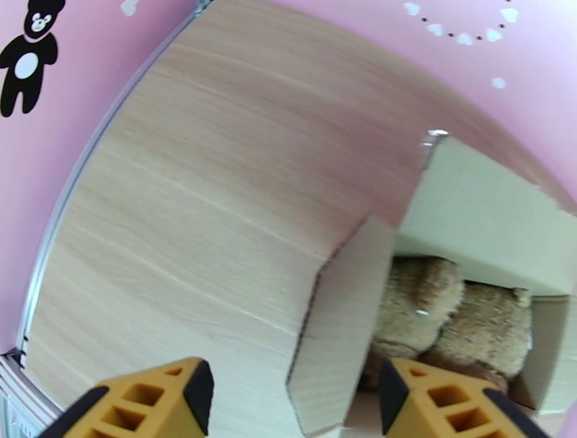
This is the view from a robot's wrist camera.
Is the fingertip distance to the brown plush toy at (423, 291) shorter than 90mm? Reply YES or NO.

NO

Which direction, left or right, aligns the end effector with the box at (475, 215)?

right

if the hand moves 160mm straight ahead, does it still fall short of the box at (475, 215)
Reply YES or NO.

NO

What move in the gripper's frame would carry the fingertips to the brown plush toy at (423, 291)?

88mm right, 45mm down and 91mm forward

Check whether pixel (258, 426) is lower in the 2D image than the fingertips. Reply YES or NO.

YES

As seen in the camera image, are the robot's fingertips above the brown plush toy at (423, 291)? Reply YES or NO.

NO

